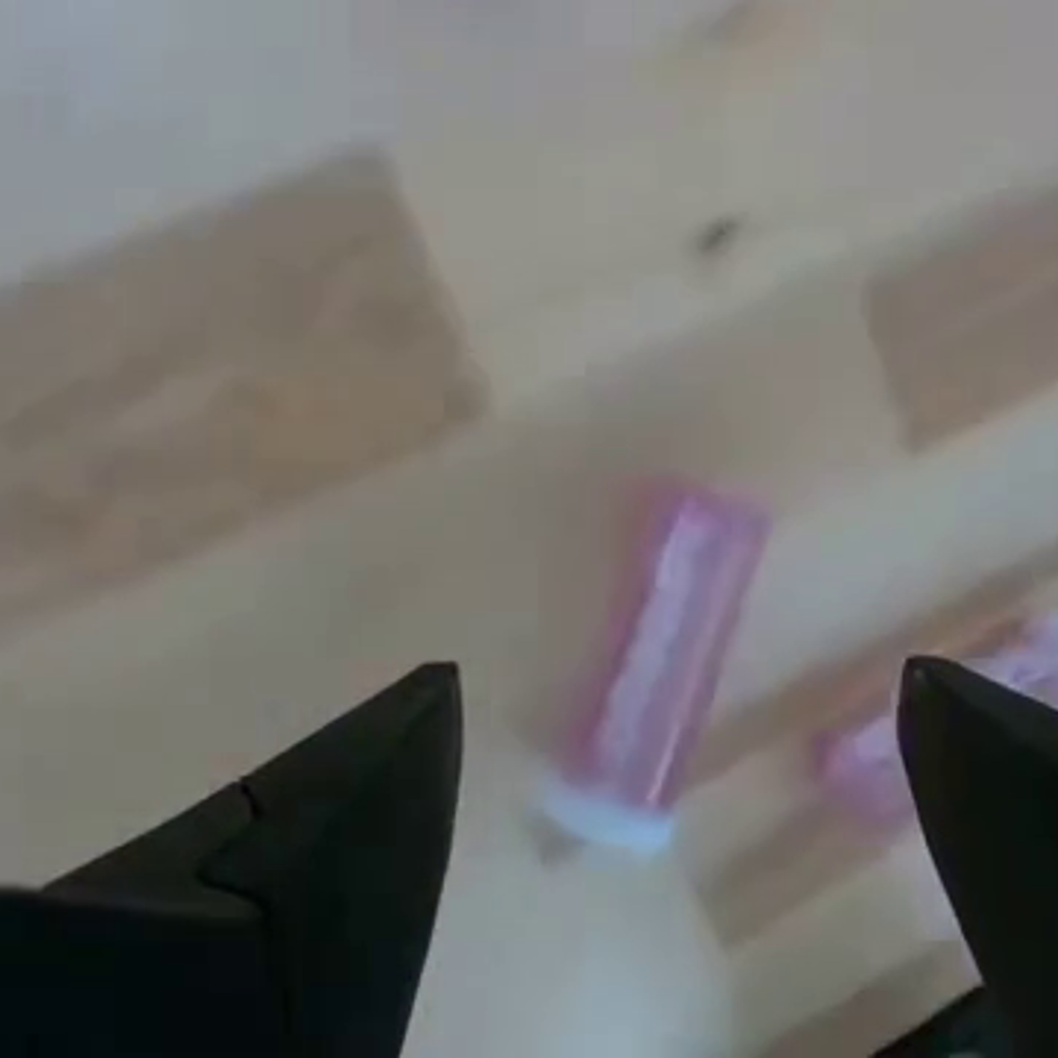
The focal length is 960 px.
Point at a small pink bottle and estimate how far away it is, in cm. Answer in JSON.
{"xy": [615, 789], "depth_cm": 18.7}
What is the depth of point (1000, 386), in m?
0.196
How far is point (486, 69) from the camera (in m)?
0.148
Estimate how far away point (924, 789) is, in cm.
10.0
